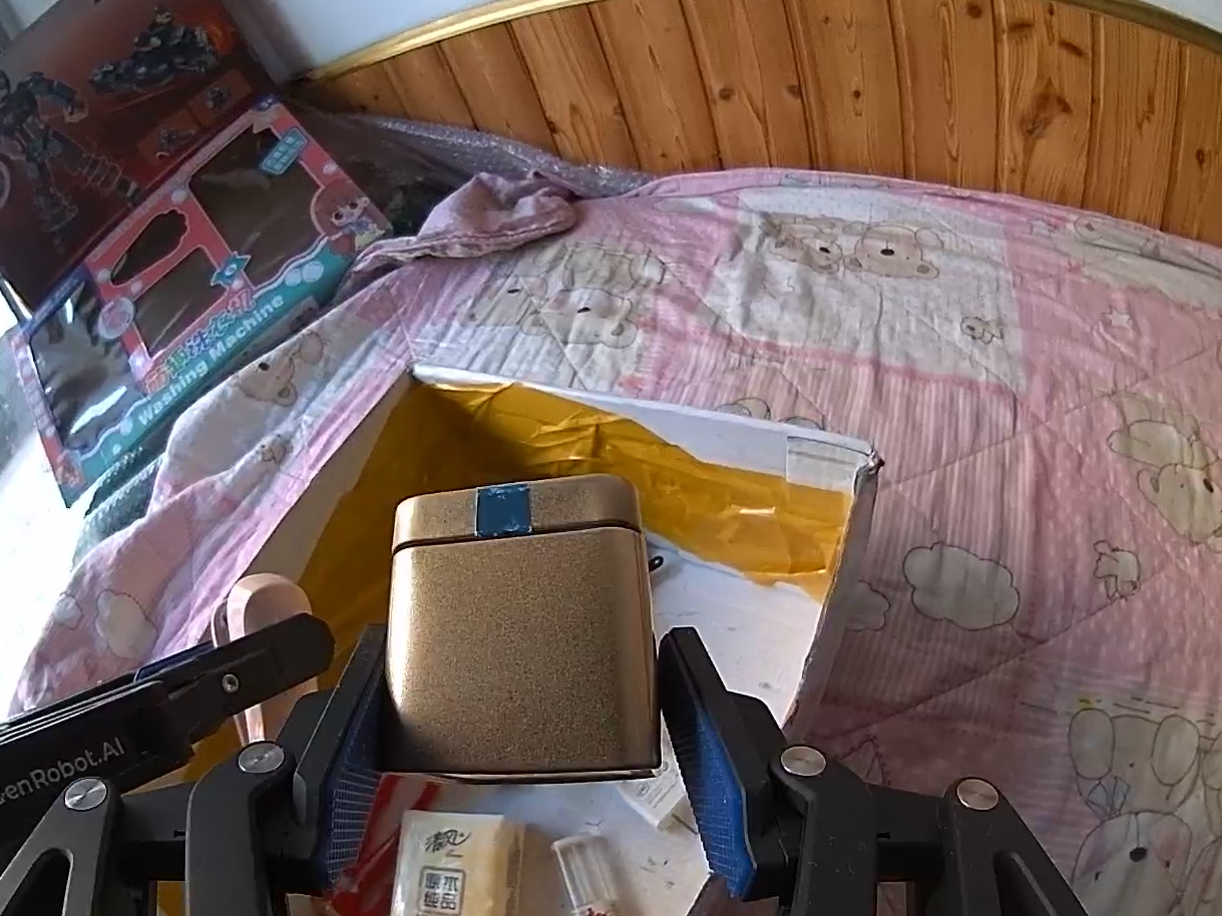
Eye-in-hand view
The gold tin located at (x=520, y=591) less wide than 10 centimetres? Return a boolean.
True

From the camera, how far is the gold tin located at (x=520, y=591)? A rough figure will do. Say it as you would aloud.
Ten centimetres

